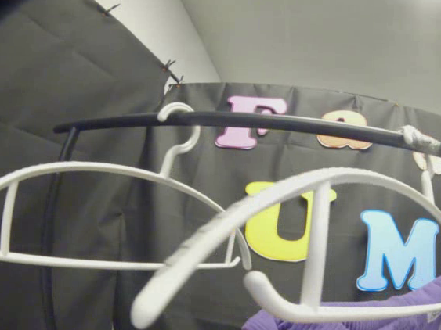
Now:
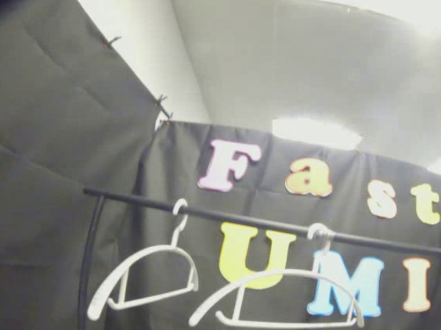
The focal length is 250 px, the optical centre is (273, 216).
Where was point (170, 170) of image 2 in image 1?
hidden
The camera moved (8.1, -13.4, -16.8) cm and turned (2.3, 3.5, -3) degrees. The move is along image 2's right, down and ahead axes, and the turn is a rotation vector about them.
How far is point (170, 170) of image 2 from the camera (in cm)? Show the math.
Same point in image 1: hidden, so can't triangulate
Depth by eye ≈ 108.8 cm
